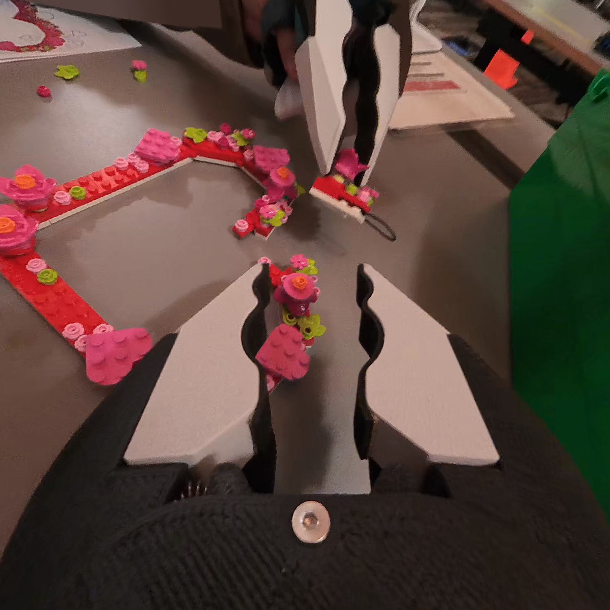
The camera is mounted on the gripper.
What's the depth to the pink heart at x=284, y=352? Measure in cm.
15.3 cm
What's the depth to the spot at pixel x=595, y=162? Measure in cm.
19.0 cm
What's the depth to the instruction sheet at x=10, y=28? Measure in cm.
25.7 cm
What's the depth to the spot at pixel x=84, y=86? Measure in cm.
24.3 cm
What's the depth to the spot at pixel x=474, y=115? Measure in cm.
36.6 cm
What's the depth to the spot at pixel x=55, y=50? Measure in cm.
25.6 cm
